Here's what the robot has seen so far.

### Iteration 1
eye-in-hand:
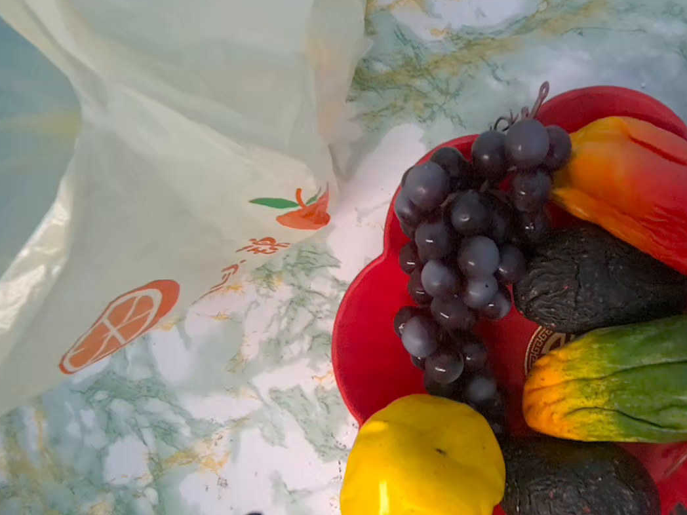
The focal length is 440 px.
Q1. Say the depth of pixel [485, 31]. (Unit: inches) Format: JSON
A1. {"result_in": 10.9}

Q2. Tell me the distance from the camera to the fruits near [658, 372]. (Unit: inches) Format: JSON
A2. {"result_in": 5.7}


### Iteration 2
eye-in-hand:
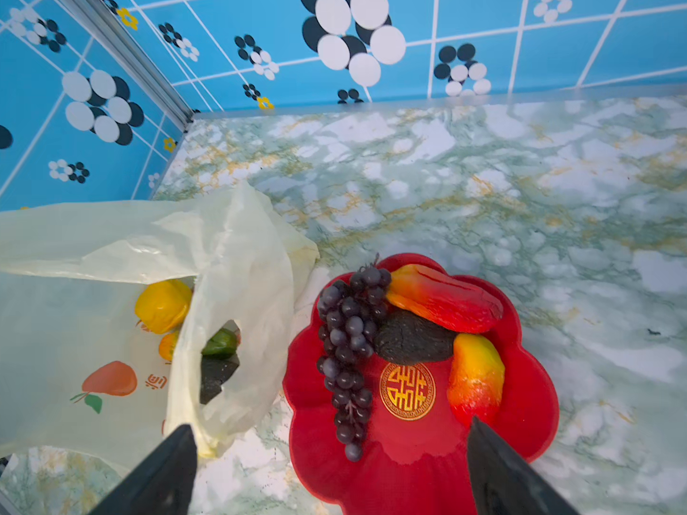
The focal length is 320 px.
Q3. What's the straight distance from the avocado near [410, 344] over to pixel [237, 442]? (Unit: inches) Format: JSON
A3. {"result_in": 9.6}

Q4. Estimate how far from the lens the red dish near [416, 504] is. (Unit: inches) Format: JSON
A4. {"result_in": 11.2}

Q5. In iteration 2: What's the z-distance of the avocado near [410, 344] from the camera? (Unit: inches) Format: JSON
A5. {"result_in": 12.6}

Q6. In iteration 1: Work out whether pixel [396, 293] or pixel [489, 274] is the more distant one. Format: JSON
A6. {"result": "pixel [396, 293]"}

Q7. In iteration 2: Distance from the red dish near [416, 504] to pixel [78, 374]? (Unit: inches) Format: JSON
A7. {"result_in": 14.5}

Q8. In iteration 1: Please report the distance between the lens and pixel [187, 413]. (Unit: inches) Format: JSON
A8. {"result_in": 14.8}

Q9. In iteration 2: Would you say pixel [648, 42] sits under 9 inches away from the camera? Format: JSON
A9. {"result": false}

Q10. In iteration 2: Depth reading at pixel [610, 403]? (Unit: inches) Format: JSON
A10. {"result_in": 11.6}

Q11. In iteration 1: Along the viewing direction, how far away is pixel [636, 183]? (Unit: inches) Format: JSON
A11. {"result_in": 5.9}

